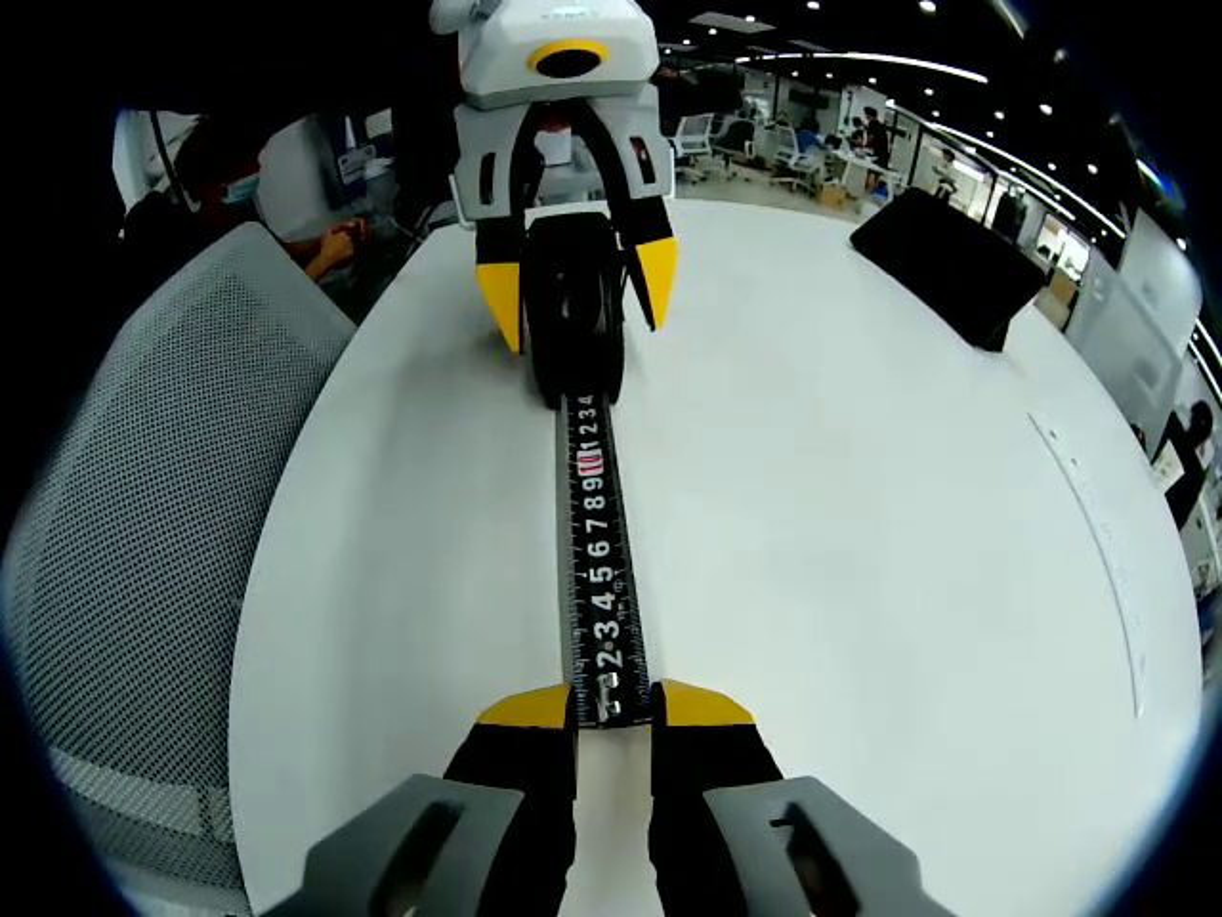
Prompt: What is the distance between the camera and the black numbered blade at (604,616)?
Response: around 12.9 centimeters

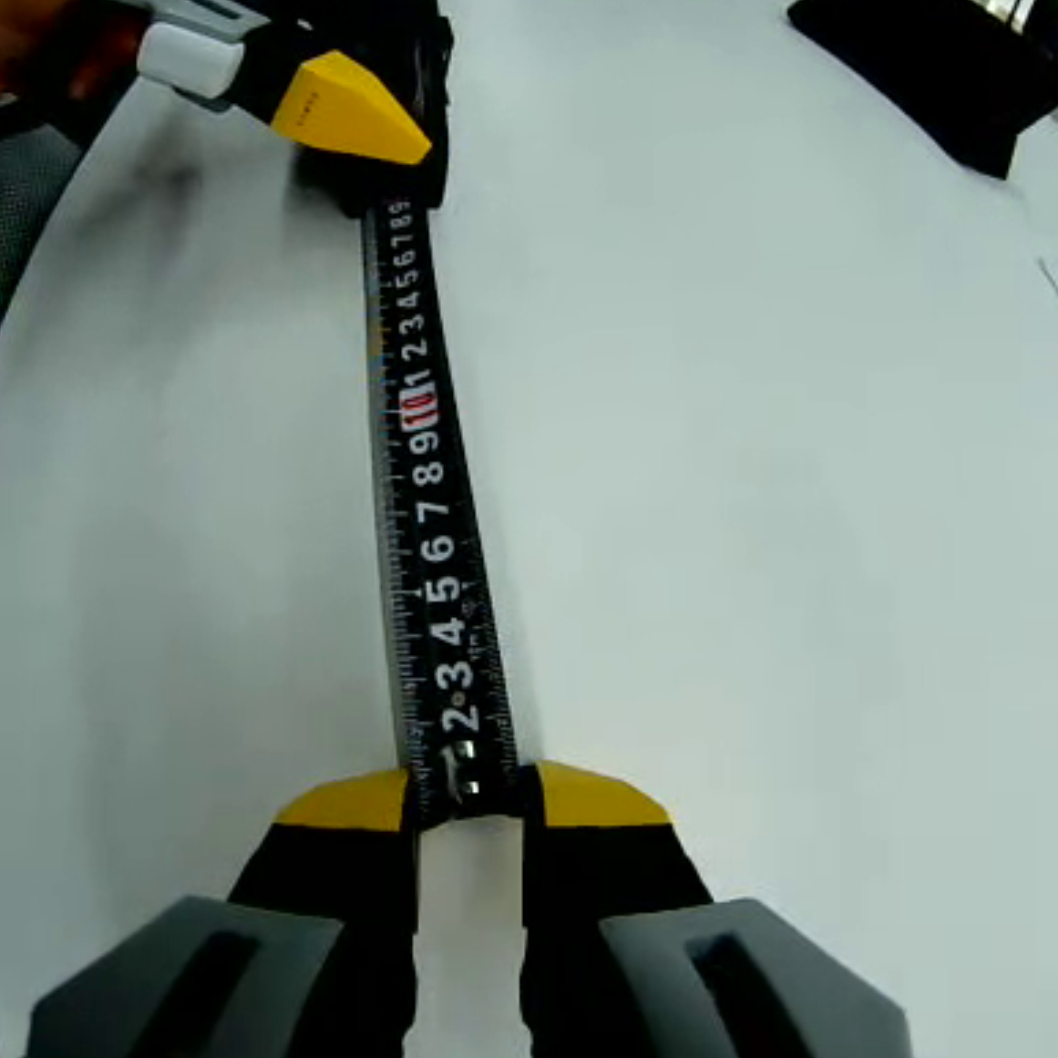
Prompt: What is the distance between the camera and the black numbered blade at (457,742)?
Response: around 10.8 centimeters

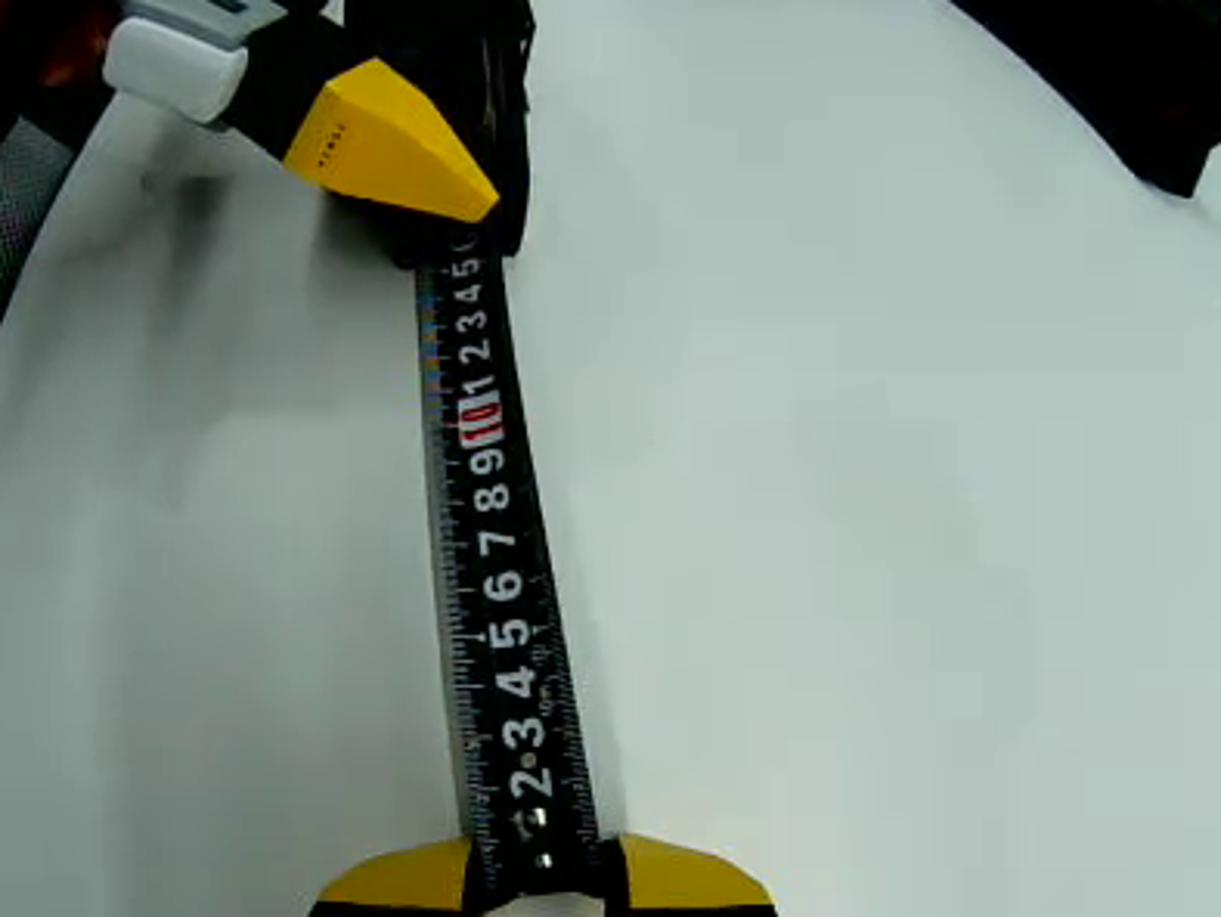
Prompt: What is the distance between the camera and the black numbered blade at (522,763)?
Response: around 11.1 centimeters

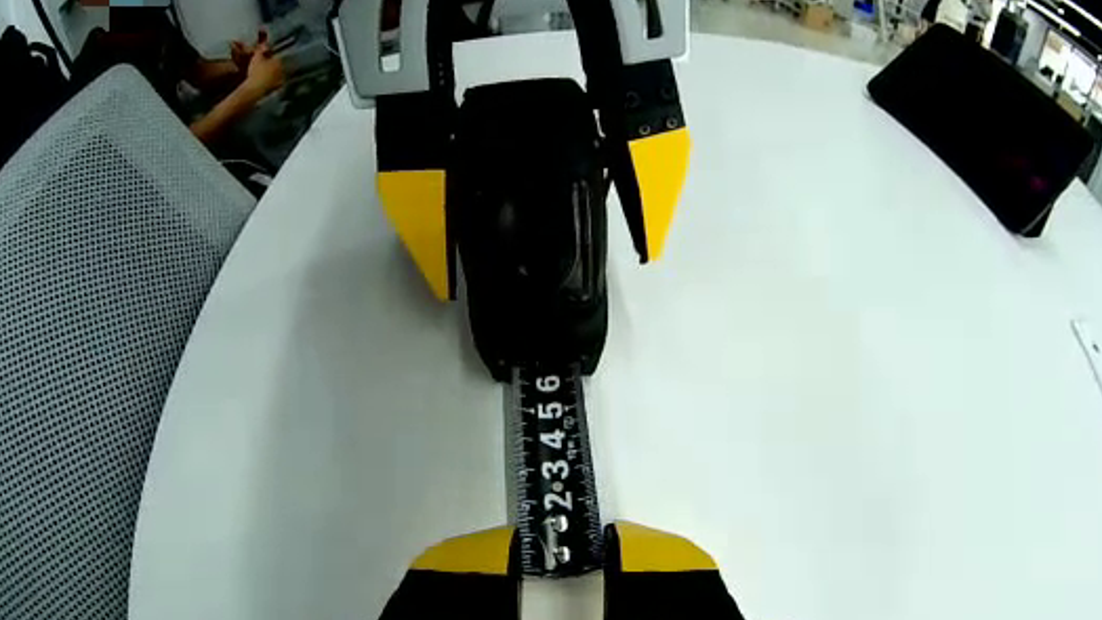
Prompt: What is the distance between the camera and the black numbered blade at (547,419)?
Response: around 13.7 centimeters

